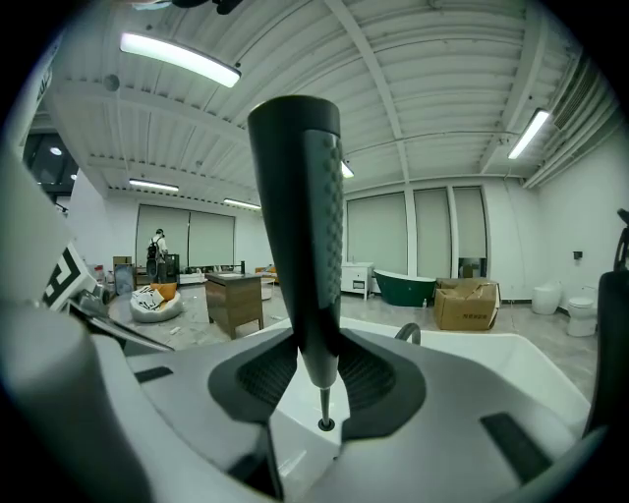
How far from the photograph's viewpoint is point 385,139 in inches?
79.34

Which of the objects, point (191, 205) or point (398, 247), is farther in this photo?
point (191, 205)

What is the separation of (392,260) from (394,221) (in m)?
0.98

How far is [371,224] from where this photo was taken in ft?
12.34

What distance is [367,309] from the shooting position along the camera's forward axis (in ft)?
8.65

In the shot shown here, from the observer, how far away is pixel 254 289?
5.497 ft

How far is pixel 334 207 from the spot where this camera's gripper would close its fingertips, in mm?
86

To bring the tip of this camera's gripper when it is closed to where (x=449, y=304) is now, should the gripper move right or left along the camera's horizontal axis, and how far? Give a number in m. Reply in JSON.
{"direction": "right", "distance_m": 1.748}

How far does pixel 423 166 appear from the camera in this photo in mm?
2597

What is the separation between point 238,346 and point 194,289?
5.10m

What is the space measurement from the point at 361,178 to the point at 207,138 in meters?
3.39

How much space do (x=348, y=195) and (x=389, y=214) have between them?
1.33 metres

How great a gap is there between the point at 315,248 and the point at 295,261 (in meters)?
0.01

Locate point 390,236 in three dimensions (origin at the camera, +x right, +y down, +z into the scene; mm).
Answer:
(1830, -460, 3482)

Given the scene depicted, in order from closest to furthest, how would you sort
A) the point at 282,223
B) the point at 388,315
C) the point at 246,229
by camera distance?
the point at 282,223 → the point at 388,315 → the point at 246,229

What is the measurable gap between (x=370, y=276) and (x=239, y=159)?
381.4 cm

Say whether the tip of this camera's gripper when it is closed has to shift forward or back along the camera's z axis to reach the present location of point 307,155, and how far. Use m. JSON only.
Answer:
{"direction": "back", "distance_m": 0.051}

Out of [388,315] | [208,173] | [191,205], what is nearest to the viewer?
[388,315]

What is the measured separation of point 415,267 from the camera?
3.06 metres

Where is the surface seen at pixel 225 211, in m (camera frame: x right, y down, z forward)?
(-3.443, -1.613, 4.952)

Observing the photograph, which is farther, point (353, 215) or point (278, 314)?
point (353, 215)

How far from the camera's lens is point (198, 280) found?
13.560 feet

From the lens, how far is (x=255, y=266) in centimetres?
592.3

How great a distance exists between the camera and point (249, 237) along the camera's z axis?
569.2 cm

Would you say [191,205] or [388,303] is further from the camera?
[191,205]

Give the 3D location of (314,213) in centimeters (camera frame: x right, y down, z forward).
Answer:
(-0.1, -1.8, 6.3)

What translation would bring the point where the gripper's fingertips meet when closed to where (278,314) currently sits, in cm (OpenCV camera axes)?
(-67.8, 101.4, 237.6)
